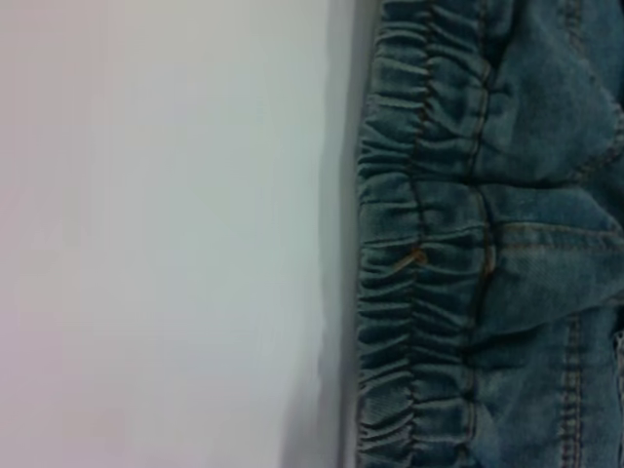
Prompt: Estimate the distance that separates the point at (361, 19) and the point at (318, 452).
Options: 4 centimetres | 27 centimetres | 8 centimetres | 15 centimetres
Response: 15 centimetres

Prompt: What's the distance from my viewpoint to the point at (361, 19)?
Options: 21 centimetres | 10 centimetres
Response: 21 centimetres

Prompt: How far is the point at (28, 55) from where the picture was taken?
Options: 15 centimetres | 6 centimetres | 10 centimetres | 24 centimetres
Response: 15 centimetres

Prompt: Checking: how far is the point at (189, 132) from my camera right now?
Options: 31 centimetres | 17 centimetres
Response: 17 centimetres

